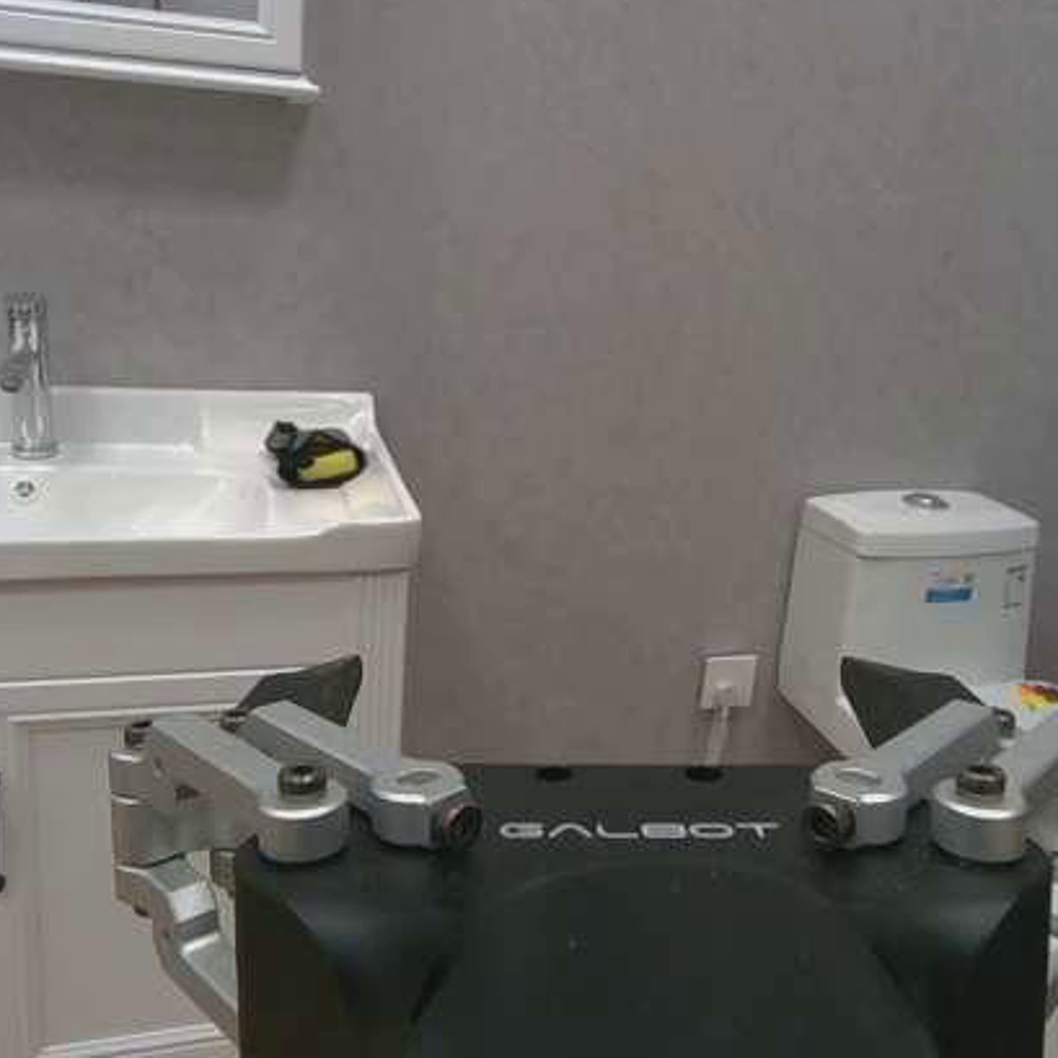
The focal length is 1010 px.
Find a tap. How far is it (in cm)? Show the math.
Location: (24, 373)
Opposite edges: (17, 296), (32, 458)
Size in pixels = sqrt((32 - 17)**2 + (458 - 296)**2) = 163 px
Physical size ~ 19.3 cm
Distance = focal length * physical size / size in pixels = 1010 * 19.3 / 163 = 119.6 cm
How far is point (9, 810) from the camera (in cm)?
90.2
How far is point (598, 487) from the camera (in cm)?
150.2
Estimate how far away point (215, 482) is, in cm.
120.5
